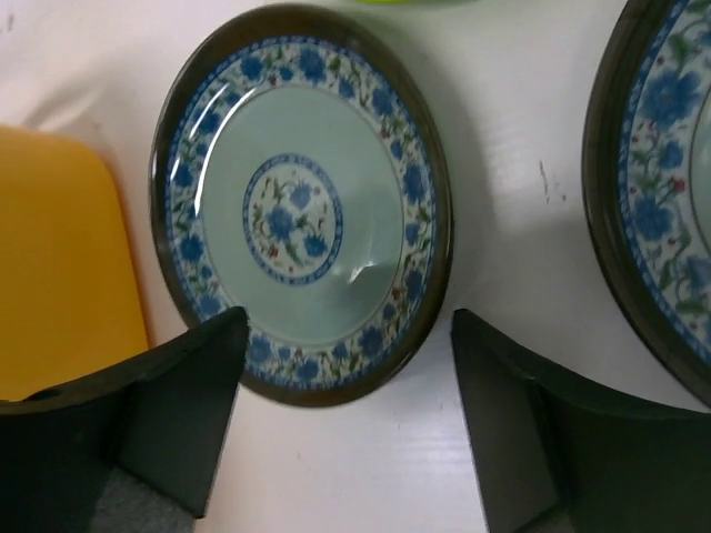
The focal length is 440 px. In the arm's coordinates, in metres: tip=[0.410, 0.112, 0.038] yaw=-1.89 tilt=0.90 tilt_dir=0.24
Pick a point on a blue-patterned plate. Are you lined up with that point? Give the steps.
Blue-patterned plate: at (300, 205)
Where the gripper would land if it went straight down: (374, 309)
Offset right in the image ≈ -0.037 m
Offset up in the image ≈ 0.038 m
Image right, in the arm's axes = (cos(yaw), sin(yaw)) = (cos(-1.89), sin(-1.89)) = (-0.314, -0.949)
Image up, in the arm's axes = (-sin(yaw), cos(yaw)) = (0.949, -0.314)
Move = offset right × image right + offset up × image up = -0.037 × (-0.314, -0.949) + 0.038 × (0.949, -0.314) = (0.048, 0.023) m
New position = tip + move = (0.410, 0.112) + (0.048, 0.023) = (0.458, 0.135) m
Distance to move = √(0.048² + 0.023²) = 0.053 m
Lined up (within 0.02 m)? 0.053 ≥ 0.02, so no
